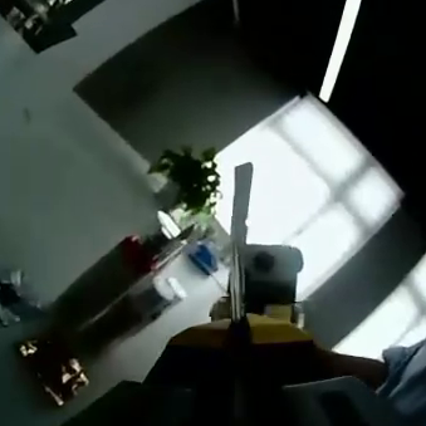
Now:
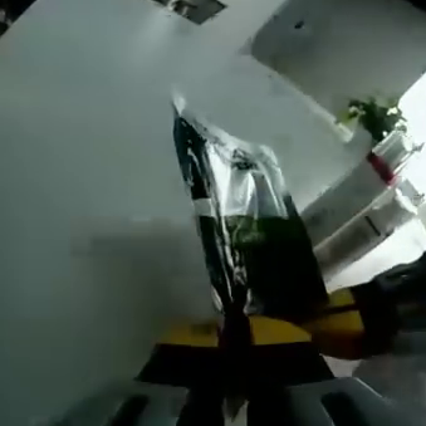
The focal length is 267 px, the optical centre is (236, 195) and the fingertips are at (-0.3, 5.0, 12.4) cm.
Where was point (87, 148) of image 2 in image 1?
out of view
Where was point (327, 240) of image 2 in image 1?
[93, 320]
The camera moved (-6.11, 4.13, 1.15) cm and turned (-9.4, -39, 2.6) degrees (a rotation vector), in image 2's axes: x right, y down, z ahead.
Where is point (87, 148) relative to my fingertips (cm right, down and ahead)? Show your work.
Match in image 1: out of view, so can't triangulate
Depth by eye: about 18.2 cm
Right of the camera: about -11.5 cm
Down from the camera: about -3.6 cm
Offset = (right, down, depth) - fingertips = (-11.5, -3.6, 18.2) - (-0.3, 5.0, 12.4) = (-11.2, -8.6, 5.8) cm
Between the fingers? no
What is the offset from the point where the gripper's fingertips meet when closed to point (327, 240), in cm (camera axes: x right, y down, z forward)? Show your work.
Match in image 1: (93, 320)
Lens distortion: too large to triangulate
Depth by eye: about 27.2 cm
Right of the camera: about 9.8 cm
Down from the camera: about 4.8 cm
Offset = (right, down, depth) - fingertips = (9.8, 4.8, 27.2) - (-0.3, 5.0, 12.4) = (10.1, -0.2, 14.8) cm
Between the fingers? no
